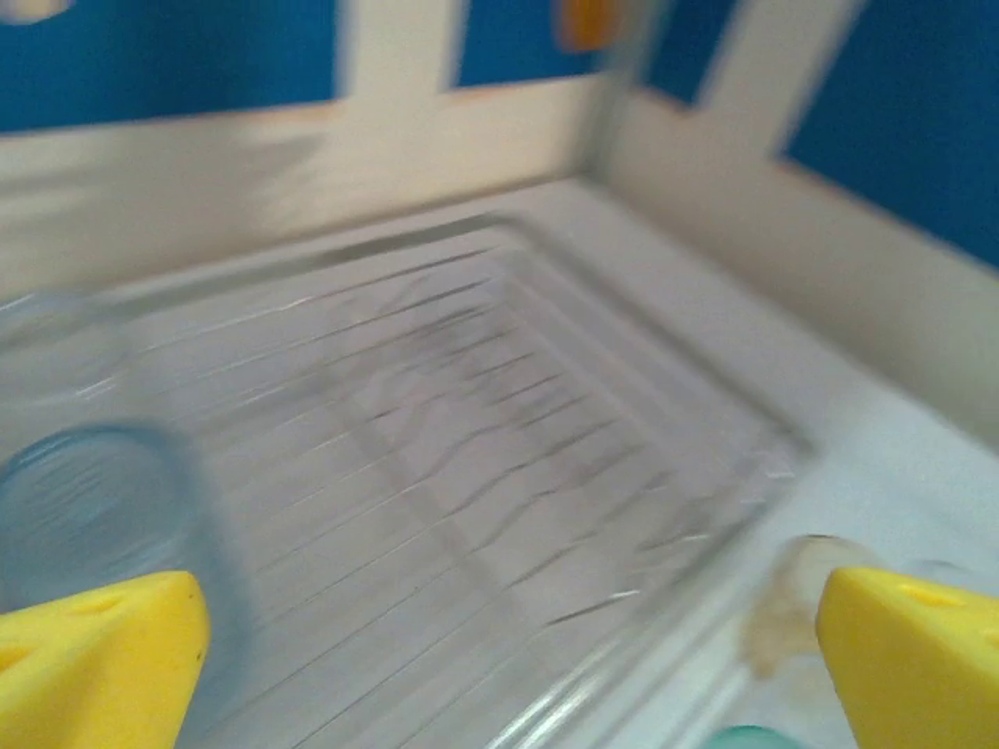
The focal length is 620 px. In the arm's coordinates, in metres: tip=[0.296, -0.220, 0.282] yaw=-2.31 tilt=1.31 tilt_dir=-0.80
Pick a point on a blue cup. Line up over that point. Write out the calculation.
Blue cup: at (94, 500)
Where the gripper would land: below the image
Offset right in the image ≈ -0.121 m
Offset up in the image ≈ 0.079 m
Image right, in the arm's axes = (cos(yaw), sin(yaw)) = (cos(-2.31), sin(-2.31)) = (-0.674, -0.739)
Image up, in the arm's axes = (-sin(yaw), cos(yaw)) = (0.739, -0.674)
Move = offset right × image right + offset up × image up = -0.121 × (-0.674, -0.739) + 0.079 × (0.739, -0.674) = (0.140, 0.036) m
Goal = tip + move = (0.296, -0.220) + (0.140, 0.036) = (0.436, -0.184) m
Length of the move = √(0.140² + 0.036²) = 0.145 m
Lined up already (within 0.02 m)? 0.145 ≥ 0.02, so no
